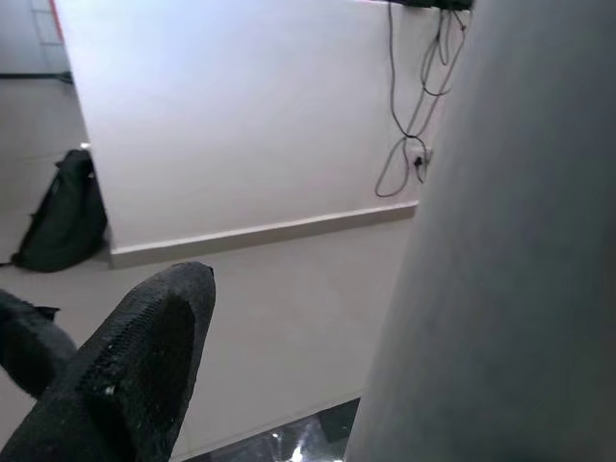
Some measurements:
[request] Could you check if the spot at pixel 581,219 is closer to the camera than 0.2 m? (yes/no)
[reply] Yes
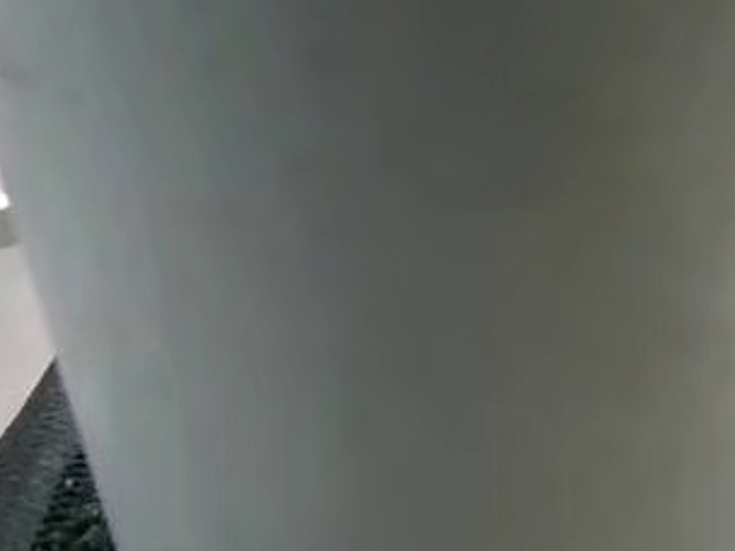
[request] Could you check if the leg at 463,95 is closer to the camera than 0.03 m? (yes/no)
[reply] No
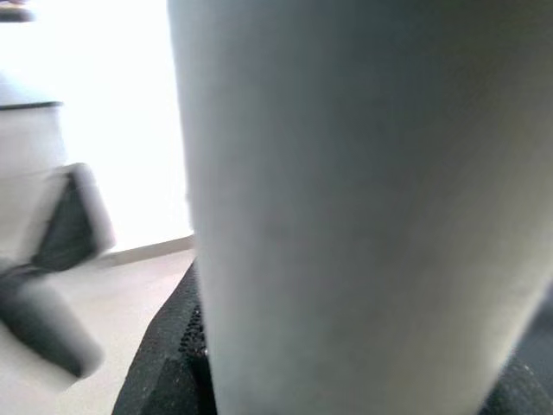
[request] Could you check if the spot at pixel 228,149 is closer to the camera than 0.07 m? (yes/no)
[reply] Yes
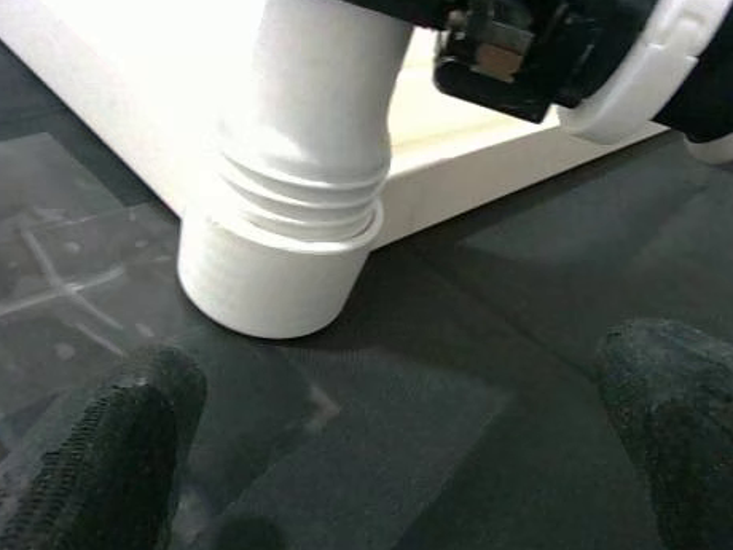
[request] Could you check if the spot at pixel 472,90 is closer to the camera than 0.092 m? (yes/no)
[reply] No
